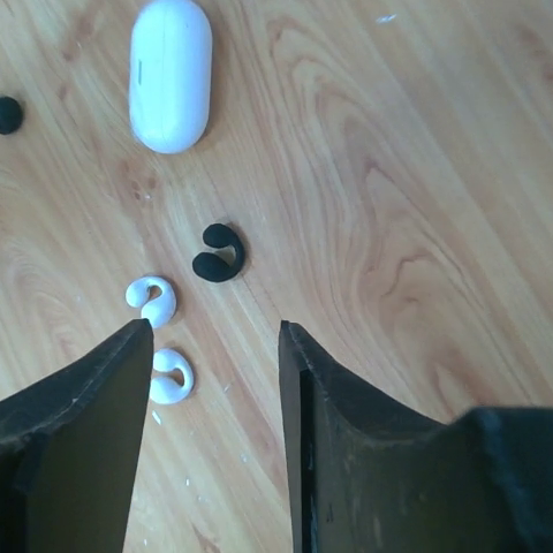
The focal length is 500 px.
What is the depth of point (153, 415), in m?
0.272
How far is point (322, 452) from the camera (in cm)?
6.5
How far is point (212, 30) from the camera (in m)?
0.227
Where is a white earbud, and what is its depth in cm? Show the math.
Location: (165, 308)
Edge pixels: (136, 281), (171, 316)
Apparent size = √((171 − 136)² + (316 − 281)²) = 49 px
True size ≈ 2.6 cm
Distance = focal length × true size ÷ apparent size = 500 × 2.6 ÷ 49 = 26.5 cm
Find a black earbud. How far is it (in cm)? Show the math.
Location: (219, 236)
Edge pixels: (211, 281), (231, 229)
Apparent size = √((231 − 211)² + (281 − 229)²) = 56 px
True size ≈ 2.6 cm
Distance = focal length × true size ÷ apparent size = 500 × 2.6 ÷ 56 = 23.2 cm
